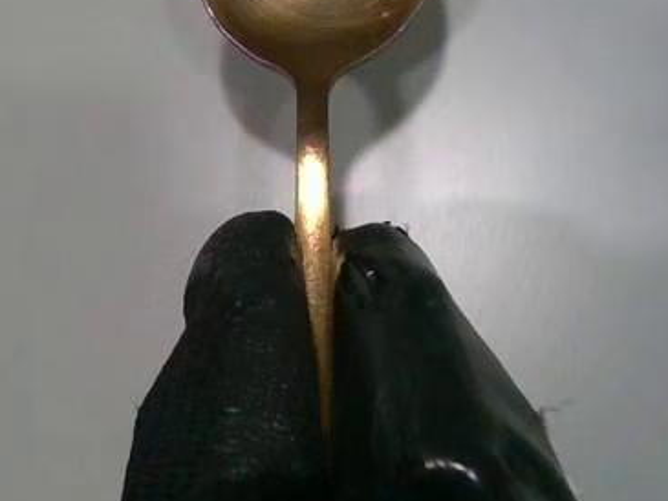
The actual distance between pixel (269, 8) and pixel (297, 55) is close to 0.9 centimetres.
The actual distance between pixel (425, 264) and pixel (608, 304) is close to 4.6 centimetres.
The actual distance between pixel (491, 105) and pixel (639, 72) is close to 2.4 centimetres.
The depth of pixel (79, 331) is 13.4 centimetres.
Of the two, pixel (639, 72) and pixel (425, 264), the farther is pixel (639, 72).
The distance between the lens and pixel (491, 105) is 12.6 centimetres.
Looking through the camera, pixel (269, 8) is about 11.2 centimetres away.
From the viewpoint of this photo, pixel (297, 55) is 11.1 centimetres away.
